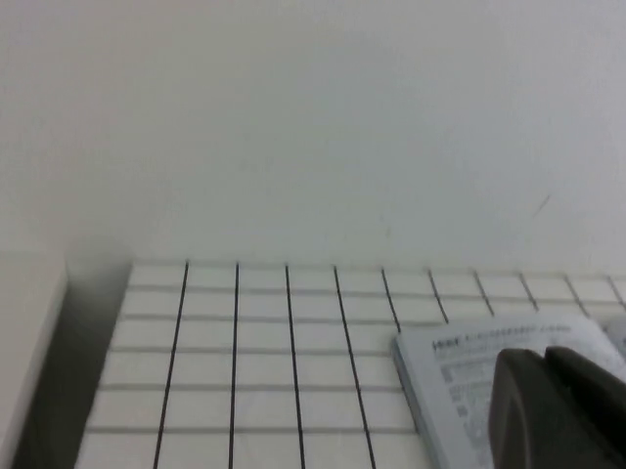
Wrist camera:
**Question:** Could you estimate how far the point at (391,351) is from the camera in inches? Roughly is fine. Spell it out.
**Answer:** Twenty inches

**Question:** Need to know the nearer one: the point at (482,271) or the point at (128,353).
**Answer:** The point at (128,353)

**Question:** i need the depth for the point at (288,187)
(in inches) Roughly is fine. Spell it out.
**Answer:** Twenty-two inches

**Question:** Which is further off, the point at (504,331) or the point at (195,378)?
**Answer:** The point at (504,331)

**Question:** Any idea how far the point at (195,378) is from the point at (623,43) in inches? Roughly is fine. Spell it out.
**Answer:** Eighteen inches

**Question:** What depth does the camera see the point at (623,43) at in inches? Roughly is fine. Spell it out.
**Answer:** Twenty inches

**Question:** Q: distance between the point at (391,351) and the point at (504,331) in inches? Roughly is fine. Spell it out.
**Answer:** Five inches

